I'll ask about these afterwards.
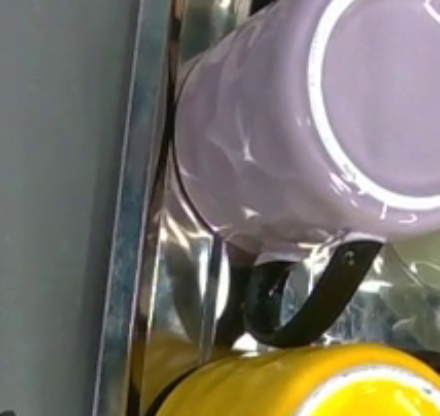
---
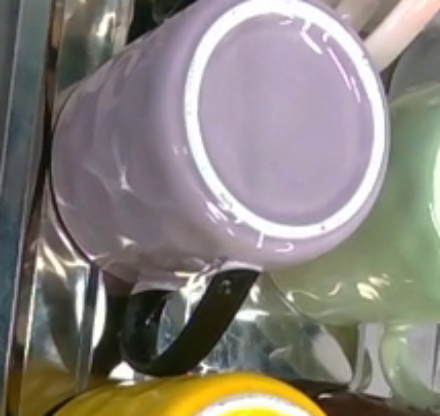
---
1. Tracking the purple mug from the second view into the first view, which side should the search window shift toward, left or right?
Right
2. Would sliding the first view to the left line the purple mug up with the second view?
Yes
